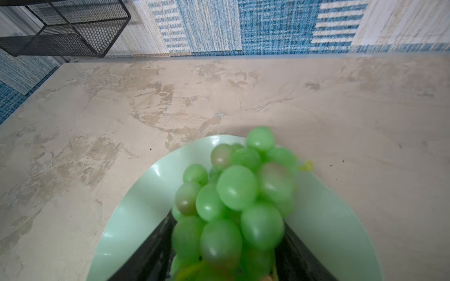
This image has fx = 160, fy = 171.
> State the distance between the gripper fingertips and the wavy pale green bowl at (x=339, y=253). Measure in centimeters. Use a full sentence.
The Euclidean distance from the gripper fingertips to the wavy pale green bowl at (x=339, y=253) is 9 centimeters.
